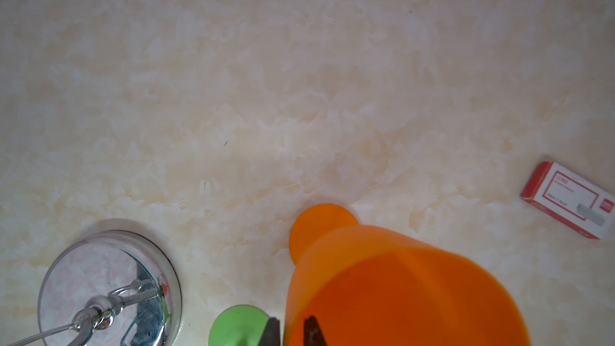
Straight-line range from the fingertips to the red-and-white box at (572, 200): 299 millimetres.
